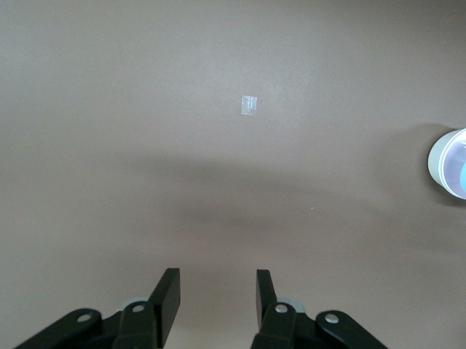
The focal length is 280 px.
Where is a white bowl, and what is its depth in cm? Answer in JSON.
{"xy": [447, 155], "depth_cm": 43.8}
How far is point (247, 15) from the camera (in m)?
0.432
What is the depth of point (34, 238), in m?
0.509
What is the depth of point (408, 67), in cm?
44.6
